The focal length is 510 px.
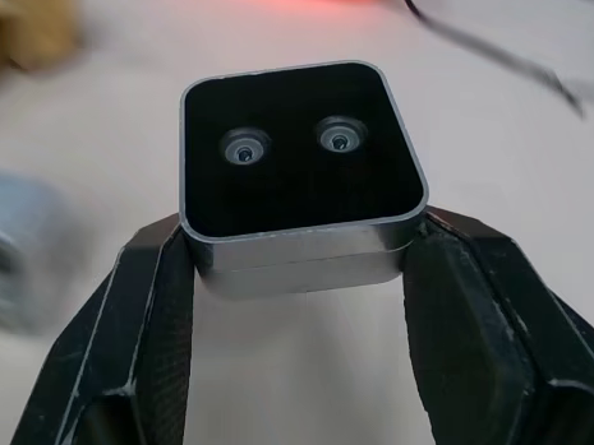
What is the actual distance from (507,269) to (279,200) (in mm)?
37

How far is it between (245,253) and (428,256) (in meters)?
0.030

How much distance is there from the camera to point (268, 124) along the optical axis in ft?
0.323

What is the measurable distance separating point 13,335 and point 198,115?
0.086 meters

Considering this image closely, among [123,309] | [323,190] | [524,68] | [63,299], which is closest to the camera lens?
[123,309]

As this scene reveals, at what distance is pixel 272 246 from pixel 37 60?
0.616 ft

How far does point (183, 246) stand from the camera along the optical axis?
8.8 cm

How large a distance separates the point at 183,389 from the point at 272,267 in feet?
0.085

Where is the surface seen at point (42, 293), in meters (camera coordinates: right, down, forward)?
(-0.069, 0.020, 0.134)

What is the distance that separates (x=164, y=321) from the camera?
7.0 centimetres

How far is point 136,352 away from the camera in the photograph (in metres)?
0.061

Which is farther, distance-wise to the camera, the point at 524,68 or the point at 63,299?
the point at 524,68

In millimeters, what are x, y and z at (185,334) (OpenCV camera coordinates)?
(-19, 19, 85)

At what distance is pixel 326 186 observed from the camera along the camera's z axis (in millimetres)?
91

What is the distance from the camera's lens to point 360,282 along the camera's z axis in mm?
102

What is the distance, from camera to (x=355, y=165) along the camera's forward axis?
3.67 inches

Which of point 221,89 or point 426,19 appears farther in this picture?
point 426,19

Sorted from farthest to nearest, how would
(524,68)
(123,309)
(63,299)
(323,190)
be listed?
(524,68) → (63,299) → (323,190) → (123,309)

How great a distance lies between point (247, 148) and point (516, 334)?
55 millimetres

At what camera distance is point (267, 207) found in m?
0.088

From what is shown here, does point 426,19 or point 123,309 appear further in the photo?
point 426,19

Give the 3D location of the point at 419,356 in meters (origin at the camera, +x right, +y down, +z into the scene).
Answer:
(0.020, 0.022, 0.087)

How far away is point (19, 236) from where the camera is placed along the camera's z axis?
11.8 cm
